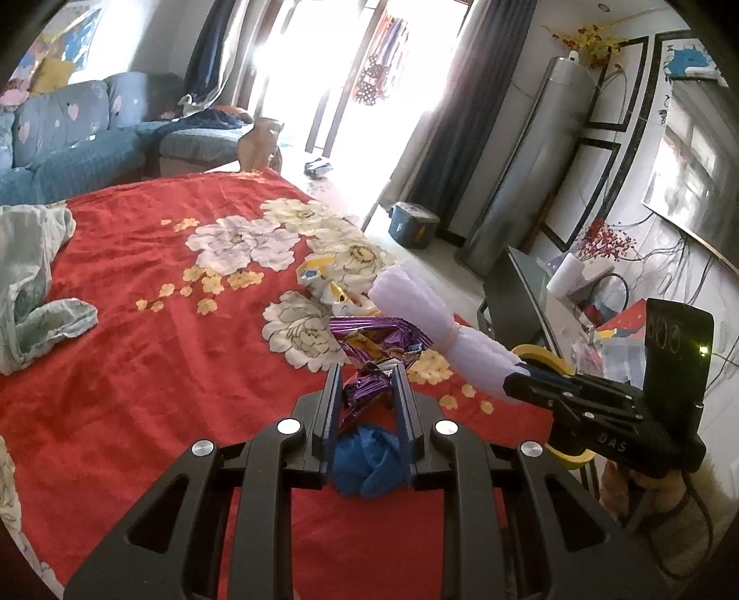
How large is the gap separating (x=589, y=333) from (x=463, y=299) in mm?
844

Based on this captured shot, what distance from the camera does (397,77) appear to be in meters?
2.087

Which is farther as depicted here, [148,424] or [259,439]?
[148,424]

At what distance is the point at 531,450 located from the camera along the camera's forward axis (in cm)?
6.3

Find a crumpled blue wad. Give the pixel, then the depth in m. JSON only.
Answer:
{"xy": [365, 466], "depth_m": 0.168}

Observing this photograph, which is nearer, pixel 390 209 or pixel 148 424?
pixel 148 424

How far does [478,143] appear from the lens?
5.595 feet

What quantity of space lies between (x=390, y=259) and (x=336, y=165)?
128.7cm

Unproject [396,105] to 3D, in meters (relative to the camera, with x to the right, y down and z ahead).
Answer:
(0.286, -1.974, 2.319)

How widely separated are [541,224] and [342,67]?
6.632ft

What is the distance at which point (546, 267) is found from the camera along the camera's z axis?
126.6 centimetres

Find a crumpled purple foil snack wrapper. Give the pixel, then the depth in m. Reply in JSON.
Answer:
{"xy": [379, 344], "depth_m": 0.152}

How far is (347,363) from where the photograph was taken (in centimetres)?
26.6

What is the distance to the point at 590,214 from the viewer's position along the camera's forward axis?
1.190 m

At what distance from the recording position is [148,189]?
1.323ft

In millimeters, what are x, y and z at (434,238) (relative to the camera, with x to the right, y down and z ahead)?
(537, -515, 2193)

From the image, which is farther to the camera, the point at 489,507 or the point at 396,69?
the point at 396,69

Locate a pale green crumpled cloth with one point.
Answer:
[33, 282]

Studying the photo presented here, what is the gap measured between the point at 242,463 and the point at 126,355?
0.204 metres

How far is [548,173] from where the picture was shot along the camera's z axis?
4.817ft

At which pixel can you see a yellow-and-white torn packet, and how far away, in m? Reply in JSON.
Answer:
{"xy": [330, 284], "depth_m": 0.308}
